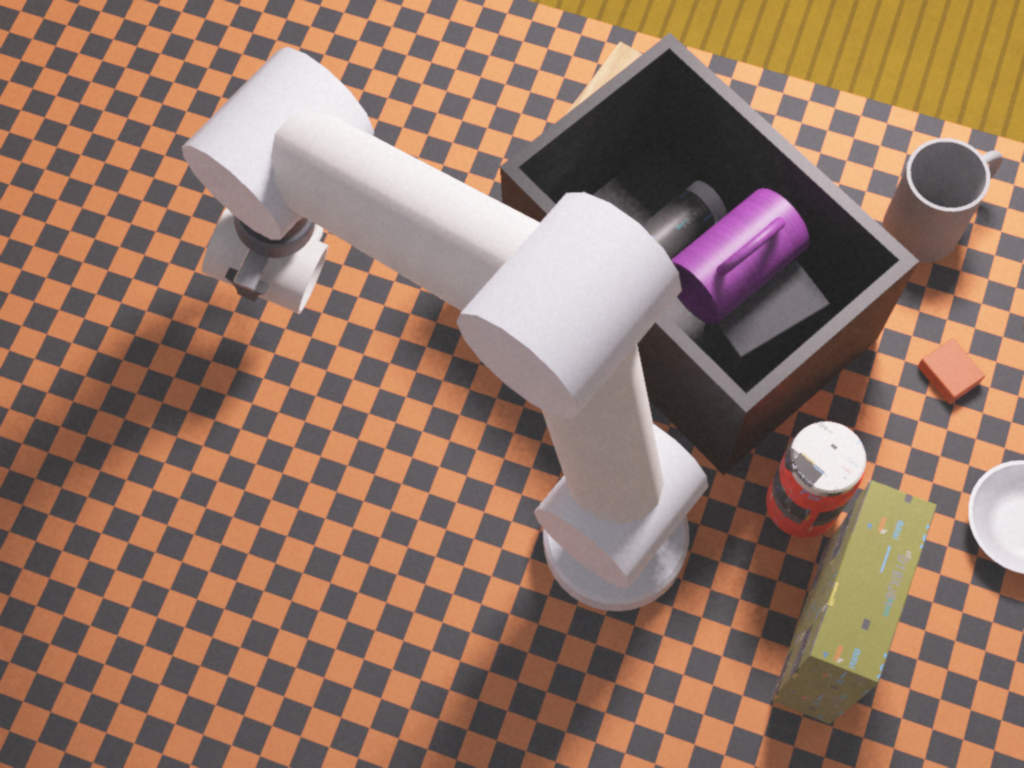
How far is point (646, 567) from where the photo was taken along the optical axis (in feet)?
4.261

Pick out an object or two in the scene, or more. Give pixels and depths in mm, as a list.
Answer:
- mug (942,185): 1428 mm
- jar (816,479): 1216 mm

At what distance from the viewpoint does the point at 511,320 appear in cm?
89.1

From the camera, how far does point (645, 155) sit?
1.477 m

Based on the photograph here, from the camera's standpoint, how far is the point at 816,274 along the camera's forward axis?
4.565 ft

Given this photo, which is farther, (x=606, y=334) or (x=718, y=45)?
(x=718, y=45)

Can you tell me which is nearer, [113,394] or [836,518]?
[836,518]

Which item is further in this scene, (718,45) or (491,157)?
(718,45)

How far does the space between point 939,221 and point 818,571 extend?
33.4cm

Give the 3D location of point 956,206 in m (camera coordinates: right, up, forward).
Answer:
(0.424, 0.169, 1.433)

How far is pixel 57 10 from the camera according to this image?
5.113ft

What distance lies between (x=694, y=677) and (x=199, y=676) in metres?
0.430

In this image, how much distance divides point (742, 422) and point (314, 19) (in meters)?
0.648

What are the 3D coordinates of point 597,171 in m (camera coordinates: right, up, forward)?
(0.081, 0.201, 1.426)

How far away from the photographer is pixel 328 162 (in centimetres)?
103.9

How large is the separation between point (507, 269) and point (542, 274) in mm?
29

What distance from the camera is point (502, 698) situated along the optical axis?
129.7 cm

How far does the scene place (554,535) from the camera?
4.045ft
